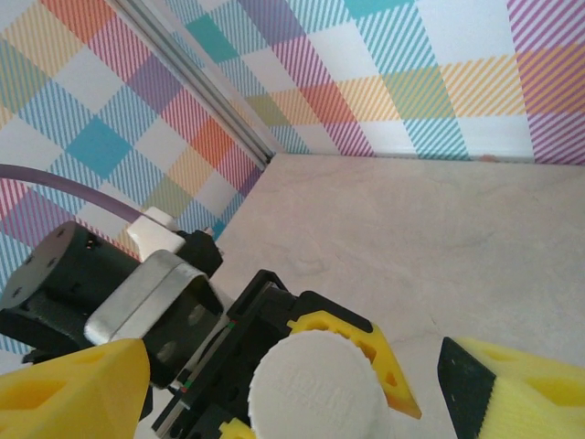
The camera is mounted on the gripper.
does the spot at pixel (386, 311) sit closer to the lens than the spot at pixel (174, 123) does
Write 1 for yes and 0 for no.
1

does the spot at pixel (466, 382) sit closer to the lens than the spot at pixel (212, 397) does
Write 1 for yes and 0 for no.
1

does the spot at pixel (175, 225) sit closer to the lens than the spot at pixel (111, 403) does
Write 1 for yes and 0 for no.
0

